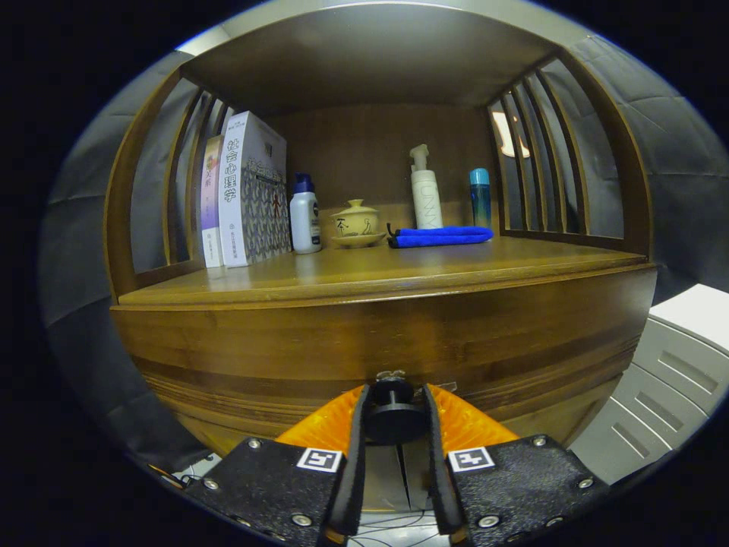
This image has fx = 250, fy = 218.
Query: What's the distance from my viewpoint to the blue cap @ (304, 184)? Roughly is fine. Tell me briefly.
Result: Maybe 35 cm.
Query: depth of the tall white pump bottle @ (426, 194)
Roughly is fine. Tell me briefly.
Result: 38 cm.
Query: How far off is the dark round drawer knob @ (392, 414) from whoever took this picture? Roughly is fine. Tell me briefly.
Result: About 11 cm from the camera.
